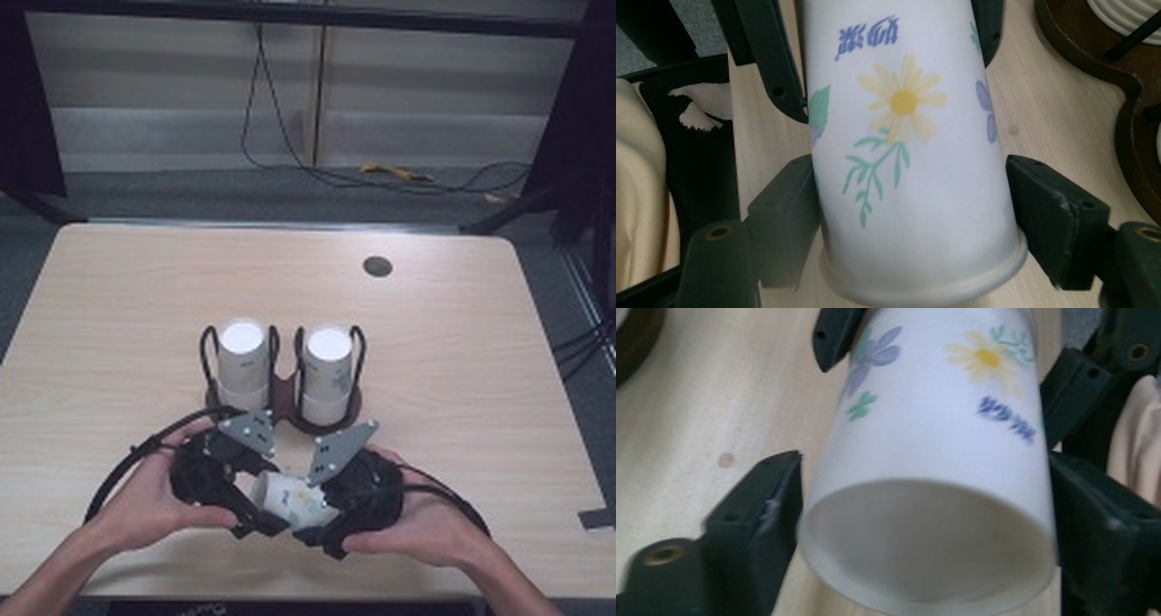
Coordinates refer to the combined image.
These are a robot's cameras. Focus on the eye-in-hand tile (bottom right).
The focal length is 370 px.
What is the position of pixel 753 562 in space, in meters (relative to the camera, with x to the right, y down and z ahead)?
(-0.025, 0.018, 0.068)

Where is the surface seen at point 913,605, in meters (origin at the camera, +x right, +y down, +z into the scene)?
(0.006, 0.035, 0.092)

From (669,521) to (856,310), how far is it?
10.3 centimetres

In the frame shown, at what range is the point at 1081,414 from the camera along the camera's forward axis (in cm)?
10.9

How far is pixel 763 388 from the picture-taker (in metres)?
0.164

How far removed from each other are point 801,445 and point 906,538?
94 mm

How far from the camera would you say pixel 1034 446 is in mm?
77

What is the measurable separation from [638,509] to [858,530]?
0.106 m

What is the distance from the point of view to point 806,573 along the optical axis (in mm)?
142

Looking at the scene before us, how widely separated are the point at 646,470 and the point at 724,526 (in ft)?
0.329

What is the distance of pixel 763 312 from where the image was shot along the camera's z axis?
0.580 feet

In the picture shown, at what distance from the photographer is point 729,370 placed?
16.3 cm

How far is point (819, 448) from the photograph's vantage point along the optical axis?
161mm

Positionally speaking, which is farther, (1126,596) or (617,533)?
(617,533)

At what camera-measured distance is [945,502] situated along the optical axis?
6.8cm

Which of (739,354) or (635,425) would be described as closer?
(635,425)

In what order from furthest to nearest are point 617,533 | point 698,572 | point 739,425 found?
point 739,425 > point 617,533 > point 698,572

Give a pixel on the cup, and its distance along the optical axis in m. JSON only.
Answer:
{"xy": [932, 443], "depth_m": 0.066}
